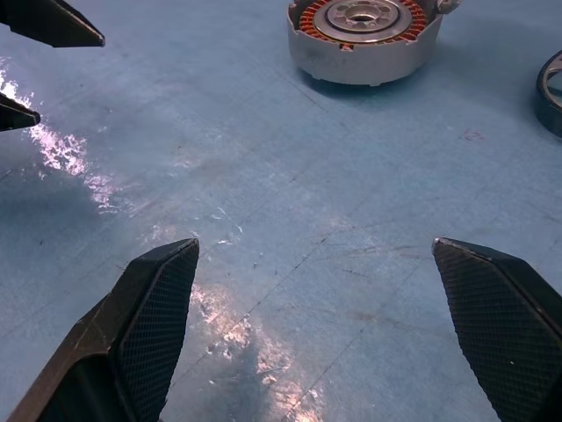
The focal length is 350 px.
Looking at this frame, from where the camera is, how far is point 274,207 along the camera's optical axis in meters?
0.181

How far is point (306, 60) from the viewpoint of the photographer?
8.71 inches

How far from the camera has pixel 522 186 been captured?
170 millimetres

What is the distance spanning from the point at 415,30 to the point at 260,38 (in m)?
0.126

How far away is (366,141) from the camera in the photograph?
0.202m

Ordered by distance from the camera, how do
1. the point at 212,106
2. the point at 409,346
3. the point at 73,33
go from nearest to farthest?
the point at 409,346 < the point at 73,33 < the point at 212,106

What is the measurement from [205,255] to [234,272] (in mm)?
18

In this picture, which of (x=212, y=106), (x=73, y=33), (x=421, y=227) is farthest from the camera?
(x=212, y=106)

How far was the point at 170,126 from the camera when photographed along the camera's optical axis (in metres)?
0.231

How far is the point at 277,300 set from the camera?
0.152 metres

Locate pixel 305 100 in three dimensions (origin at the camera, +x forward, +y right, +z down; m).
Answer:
(0.231, 0.018, -0.074)

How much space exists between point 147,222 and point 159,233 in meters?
0.011

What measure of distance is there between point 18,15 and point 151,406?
0.729 feet

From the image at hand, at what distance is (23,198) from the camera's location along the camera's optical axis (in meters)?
0.205

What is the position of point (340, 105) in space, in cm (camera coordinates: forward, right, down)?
(22.4, 4.1, -6.9)

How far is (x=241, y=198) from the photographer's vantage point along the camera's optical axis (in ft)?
0.616

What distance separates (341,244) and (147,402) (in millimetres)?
114

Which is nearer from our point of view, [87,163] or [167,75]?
[87,163]

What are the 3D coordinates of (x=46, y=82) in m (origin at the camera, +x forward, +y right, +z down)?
(0.282, -0.191, -0.107)

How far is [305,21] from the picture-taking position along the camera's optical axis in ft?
0.749

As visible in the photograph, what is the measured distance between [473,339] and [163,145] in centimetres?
19.7

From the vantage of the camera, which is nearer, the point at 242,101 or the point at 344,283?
the point at 344,283

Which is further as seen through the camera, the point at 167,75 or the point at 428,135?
the point at 167,75
